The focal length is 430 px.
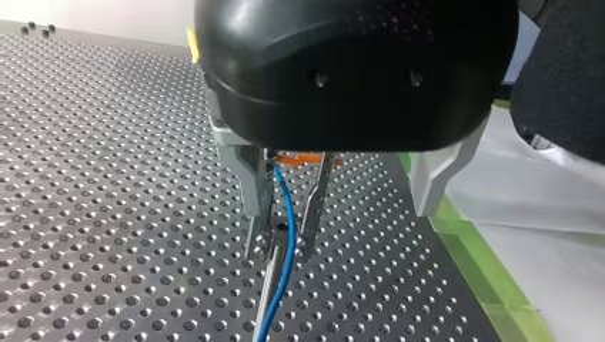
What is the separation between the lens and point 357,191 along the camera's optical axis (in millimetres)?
478

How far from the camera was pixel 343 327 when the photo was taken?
1.041 feet

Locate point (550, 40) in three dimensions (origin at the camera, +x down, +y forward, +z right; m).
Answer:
(-0.258, 0.779, 0.434)

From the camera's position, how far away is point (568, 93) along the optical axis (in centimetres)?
74.4

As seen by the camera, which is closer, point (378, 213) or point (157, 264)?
point (157, 264)

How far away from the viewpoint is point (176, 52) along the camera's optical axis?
73.8cm

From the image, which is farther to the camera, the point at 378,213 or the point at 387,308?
the point at 378,213

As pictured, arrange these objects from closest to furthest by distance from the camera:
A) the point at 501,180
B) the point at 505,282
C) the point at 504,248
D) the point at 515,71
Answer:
1. the point at 505,282
2. the point at 504,248
3. the point at 501,180
4. the point at 515,71

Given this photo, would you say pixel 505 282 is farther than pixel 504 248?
No

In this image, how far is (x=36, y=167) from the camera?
0.404m

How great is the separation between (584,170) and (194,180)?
2.055 feet

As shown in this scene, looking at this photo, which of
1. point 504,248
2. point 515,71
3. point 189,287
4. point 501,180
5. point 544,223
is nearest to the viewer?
point 189,287

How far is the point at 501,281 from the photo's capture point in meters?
0.397

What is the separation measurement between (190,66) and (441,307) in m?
0.541

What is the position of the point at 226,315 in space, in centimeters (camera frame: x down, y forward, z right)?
(9.2, 30.6, -5.7)

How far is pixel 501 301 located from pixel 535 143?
1.711ft

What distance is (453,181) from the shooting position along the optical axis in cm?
54.8

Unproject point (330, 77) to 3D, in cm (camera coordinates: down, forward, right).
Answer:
(-1.9, 7.8, 0.4)

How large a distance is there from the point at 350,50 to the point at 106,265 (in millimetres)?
304

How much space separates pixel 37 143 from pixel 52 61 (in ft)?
0.750

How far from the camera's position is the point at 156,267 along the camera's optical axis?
1.088ft

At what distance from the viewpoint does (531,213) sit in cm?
52.5

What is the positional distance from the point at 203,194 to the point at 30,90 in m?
0.284
